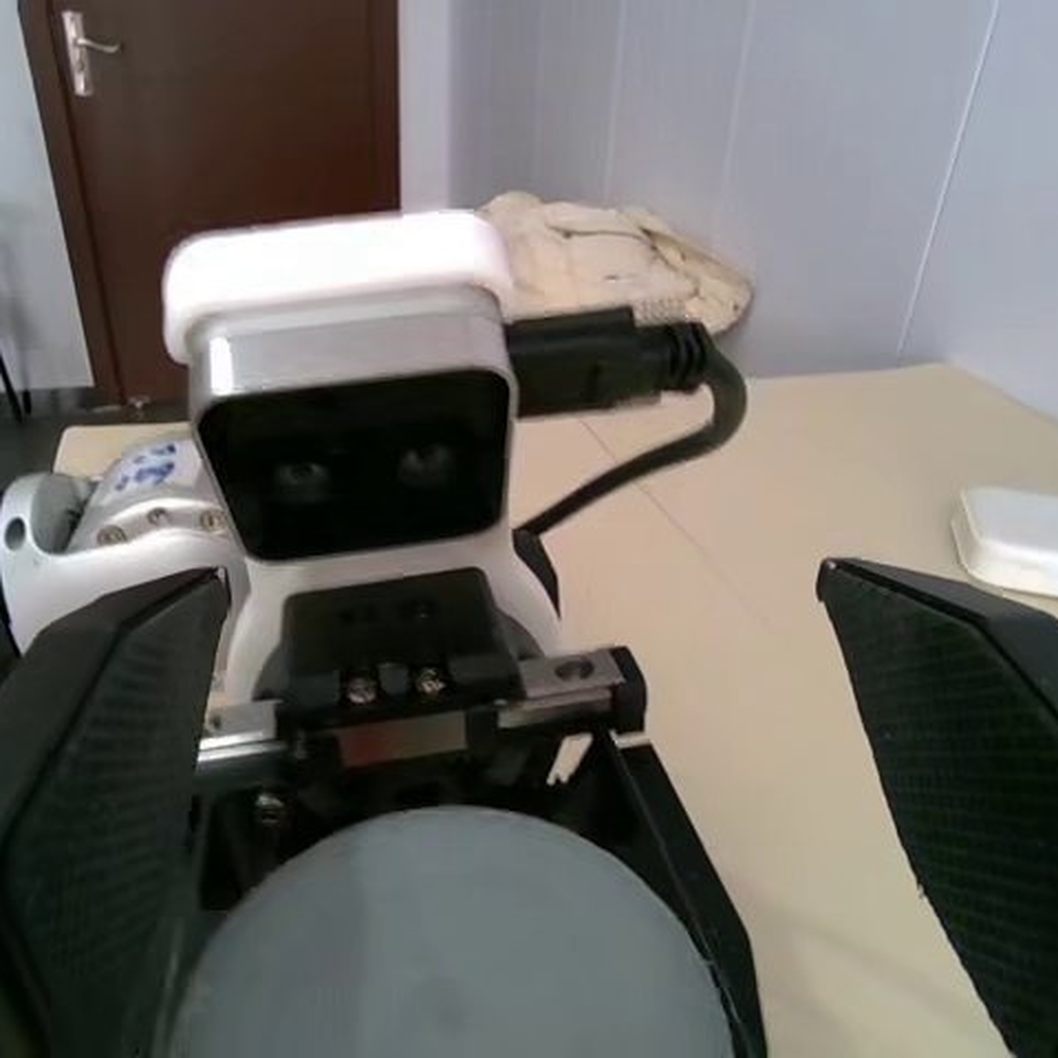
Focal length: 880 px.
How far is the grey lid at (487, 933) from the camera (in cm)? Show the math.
True size ≈ 4.6 cm
Edge pixels: (219, 933), (684, 933)
Size in pixels = 684 - 219 = 465 px
Depth = focal length · true size / size in pixels = 880 · 4.6 / 465 = 8.7 cm
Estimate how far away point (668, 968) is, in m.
0.08
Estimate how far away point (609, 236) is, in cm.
130.3
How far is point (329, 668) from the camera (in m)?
0.13
